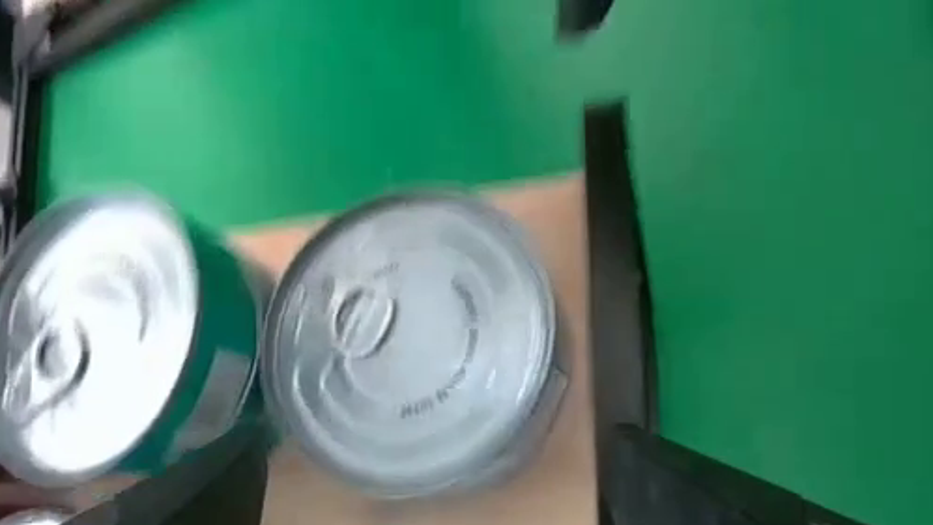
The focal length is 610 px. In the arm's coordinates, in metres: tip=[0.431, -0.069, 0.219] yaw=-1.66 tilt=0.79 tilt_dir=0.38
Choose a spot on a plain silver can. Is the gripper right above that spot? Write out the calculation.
Plain silver can: at (414, 346)
Going straight down, the gripper lands at: (496, 474)
Gap right in the picture: about -0.017 m
Gap up in the picture: about 0.033 m
Picture right, in the arm's axes = (cos(yaw), sin(yaw)) = (cos(-1.66), sin(-1.66)) = (-0.089, -0.996)
Picture up, in the arm's axes = (-sin(yaw), cos(yaw)) = (0.996, -0.089)
Move = gap right * picture right + gap up * picture up = -0.017 * (-0.089, -0.996) + 0.033 * (0.996, -0.089) = (0.034, 0.014) m
Goal = tip + move = (0.431, -0.069) + (0.034, 0.014) = (0.465, -0.055) m
Distance to move = sqrt(0.034^2 + 0.014^2) = 0.037 m
Lined up (within 0.02 m)? 0.037 >= 0.02, so no
